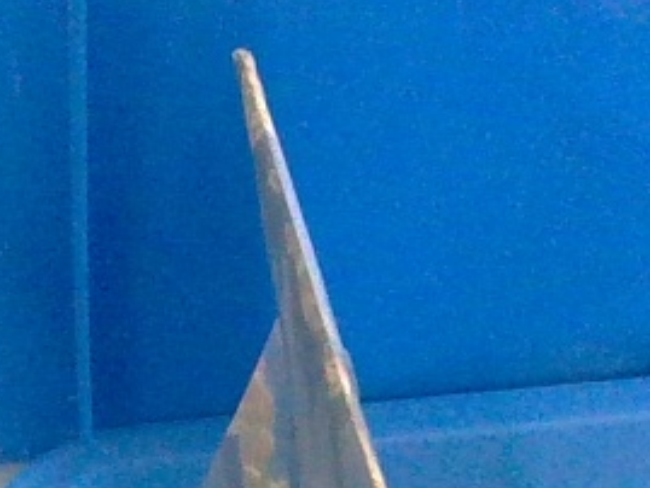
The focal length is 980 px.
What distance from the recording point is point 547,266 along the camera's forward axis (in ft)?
0.79

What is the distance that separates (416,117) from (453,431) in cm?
8.3

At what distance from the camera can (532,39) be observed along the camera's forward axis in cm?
20.2

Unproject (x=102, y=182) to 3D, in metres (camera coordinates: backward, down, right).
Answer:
(-0.193, -0.012, -0.044)

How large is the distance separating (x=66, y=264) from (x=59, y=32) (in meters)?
0.05

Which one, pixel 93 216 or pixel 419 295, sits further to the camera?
pixel 419 295

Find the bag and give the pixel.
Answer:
[296, 361]

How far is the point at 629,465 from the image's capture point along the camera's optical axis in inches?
10.39

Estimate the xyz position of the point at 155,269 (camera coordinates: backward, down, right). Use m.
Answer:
(-0.210, 0.006, -0.037)

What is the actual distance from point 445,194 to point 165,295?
0.07 m

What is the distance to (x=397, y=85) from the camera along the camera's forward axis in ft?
0.65

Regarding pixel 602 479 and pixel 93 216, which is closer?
pixel 93 216

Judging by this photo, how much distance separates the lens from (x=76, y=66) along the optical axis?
6.97 inches

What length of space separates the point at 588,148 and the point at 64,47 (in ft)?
0.38

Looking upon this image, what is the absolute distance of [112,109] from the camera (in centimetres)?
18.4

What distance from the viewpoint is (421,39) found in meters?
0.19

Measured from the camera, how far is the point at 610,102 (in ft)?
0.71
